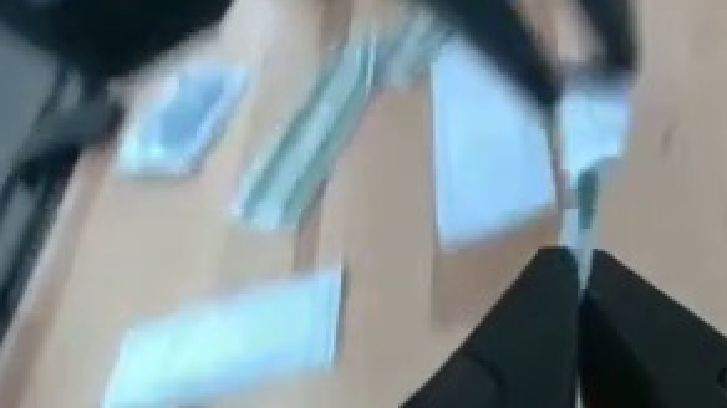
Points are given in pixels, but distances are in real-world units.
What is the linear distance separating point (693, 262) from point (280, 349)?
13.0 centimetres

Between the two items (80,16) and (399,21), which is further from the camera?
(399,21)

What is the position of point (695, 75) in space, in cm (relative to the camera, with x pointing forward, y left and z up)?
(23.5, -10.2, 3.9)

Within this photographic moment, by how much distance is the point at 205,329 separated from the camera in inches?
11.34

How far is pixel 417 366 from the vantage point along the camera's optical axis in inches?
9.09

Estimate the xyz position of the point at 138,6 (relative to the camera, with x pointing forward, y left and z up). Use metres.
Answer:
(0.179, 0.047, 0.042)

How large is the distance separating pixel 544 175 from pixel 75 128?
0.252m

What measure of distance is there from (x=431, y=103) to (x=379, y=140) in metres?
0.023

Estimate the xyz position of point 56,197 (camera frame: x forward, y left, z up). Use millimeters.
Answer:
(393, 135, 4)

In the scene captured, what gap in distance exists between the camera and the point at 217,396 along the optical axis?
0.873 ft

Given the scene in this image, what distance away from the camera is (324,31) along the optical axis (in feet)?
1.179

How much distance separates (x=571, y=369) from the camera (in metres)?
0.071

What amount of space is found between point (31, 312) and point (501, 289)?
205 mm

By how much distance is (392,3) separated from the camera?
34.6 cm

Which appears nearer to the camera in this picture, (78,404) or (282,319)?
(282,319)

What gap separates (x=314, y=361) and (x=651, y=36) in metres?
0.149

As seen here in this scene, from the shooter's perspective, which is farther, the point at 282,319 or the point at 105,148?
the point at 105,148

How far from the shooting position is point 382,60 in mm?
324

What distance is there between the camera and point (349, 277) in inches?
10.46

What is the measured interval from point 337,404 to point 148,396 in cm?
7.6

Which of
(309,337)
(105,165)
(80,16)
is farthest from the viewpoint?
(105,165)

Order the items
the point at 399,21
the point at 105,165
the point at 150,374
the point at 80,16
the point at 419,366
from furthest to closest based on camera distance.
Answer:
the point at 105,165 > the point at 399,21 > the point at 150,374 > the point at 419,366 > the point at 80,16

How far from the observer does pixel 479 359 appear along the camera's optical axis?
7.5 centimetres
